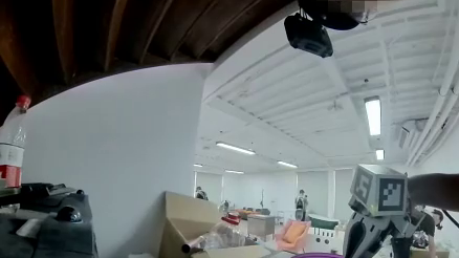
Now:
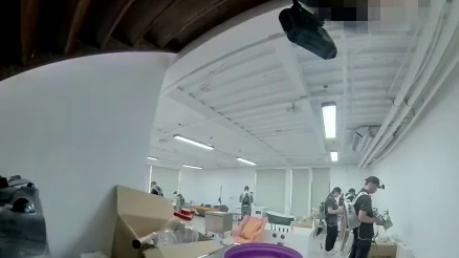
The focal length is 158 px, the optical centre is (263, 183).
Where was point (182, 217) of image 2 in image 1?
[230, 221]
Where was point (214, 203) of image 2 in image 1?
[256, 207]
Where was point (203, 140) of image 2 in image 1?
[245, 145]
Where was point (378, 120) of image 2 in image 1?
[425, 112]
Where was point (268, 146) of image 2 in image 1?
[309, 147]
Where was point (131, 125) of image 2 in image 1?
[176, 134]
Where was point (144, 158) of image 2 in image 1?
[189, 166]
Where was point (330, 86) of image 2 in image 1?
[371, 80]
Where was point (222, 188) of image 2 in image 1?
[264, 191]
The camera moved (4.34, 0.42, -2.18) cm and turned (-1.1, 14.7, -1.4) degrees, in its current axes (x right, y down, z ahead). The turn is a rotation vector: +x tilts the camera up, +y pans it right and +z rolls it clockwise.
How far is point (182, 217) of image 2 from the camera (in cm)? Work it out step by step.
Same point in image 1: (230, 221)
Lens distortion: too large to triangulate
Depth by eye ≈ 82.8 cm
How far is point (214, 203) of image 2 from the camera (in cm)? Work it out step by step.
Same point in image 1: (256, 207)
Lens distortion: small
Corrected for the turn = (256, 207) rotated by (1.1, -14.7, 1.4) degrees = (213, 204)
Disparity in x = 213 - 214 = -1 px, too small to triangulate
Depth by eye ≈ 520.3 cm
